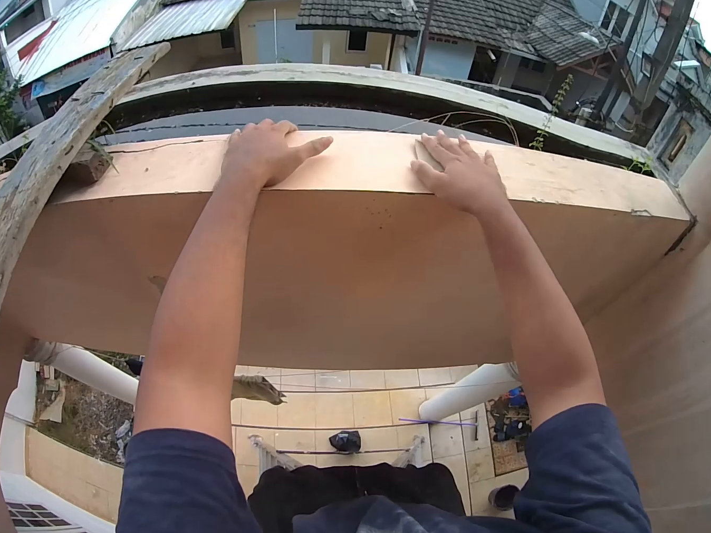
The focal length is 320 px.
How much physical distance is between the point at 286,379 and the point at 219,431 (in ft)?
11.858

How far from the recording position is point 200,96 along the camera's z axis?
103.7 centimetres

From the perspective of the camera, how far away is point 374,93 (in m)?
1.050

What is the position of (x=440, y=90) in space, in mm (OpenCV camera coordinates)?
(314, -658, 1054)

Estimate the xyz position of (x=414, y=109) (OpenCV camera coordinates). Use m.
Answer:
(0.210, -0.569, 1.063)

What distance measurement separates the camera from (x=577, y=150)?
102.6 cm

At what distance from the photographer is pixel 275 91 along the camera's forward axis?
1.056 meters

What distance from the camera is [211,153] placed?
0.437 meters

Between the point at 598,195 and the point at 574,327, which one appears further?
the point at 598,195

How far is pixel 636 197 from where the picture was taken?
1.540ft

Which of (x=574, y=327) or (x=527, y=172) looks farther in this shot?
(x=527, y=172)

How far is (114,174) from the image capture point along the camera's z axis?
15.78 inches

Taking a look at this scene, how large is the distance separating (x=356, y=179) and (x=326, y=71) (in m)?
0.958

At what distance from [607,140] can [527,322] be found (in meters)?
1.440

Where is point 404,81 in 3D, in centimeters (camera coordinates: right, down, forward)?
(18.2, -70.0, 107.4)

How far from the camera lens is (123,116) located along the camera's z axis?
0.996 metres

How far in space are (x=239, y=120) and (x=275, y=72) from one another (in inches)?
9.46

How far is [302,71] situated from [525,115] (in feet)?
3.022

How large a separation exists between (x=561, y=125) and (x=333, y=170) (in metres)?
1.165

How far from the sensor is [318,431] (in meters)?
2.992
